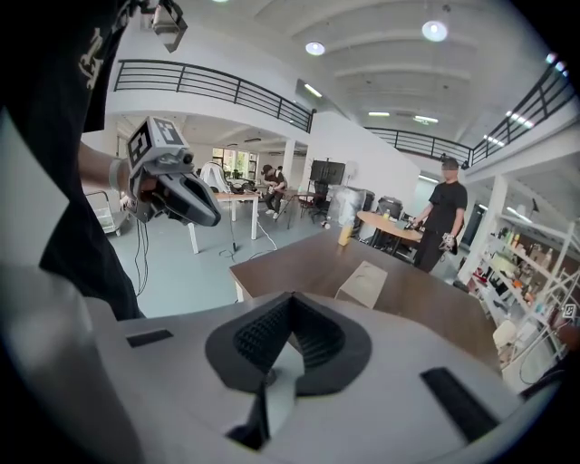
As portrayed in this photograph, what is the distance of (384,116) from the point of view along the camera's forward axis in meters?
4.955

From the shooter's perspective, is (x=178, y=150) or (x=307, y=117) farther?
(x=307, y=117)

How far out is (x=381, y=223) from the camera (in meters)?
1.705

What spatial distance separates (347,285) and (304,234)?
2376 mm

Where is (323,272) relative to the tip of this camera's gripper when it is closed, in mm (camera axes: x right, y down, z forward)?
(142, 145, 460)

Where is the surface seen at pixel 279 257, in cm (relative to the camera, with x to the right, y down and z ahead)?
(-5.7, 14.5, 62.2)

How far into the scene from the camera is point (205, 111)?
237.1cm

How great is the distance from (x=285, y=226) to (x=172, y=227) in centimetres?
228.8

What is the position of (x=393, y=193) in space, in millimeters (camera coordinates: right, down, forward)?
(2872, -935, 3285)

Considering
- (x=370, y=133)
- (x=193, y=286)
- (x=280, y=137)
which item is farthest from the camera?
(x=280, y=137)

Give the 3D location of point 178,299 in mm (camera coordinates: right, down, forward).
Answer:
(-1088, 704, 1001)

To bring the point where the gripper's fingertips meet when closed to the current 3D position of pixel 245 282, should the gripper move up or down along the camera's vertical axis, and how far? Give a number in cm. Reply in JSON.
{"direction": "down", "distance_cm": 14.5}

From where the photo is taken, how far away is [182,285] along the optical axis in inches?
45.01

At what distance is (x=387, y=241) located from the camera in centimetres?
254.5

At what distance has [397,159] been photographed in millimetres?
3041

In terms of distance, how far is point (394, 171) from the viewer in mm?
3160

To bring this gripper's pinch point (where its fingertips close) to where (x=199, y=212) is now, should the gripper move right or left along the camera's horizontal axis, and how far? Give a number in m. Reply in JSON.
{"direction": "left", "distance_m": 0.123}

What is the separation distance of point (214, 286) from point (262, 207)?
3041 millimetres

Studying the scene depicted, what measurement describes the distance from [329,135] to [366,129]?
2015 mm

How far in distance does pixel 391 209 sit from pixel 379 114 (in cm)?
617.8

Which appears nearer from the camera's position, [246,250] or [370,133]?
[246,250]

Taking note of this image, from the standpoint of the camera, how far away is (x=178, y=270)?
4.274 feet

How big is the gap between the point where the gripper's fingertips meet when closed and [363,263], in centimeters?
56.0

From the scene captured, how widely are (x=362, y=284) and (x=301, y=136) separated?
5437 millimetres

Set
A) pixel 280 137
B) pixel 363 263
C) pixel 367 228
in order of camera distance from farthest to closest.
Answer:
pixel 280 137 > pixel 367 228 > pixel 363 263

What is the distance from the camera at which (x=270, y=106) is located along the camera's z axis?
136.45 inches
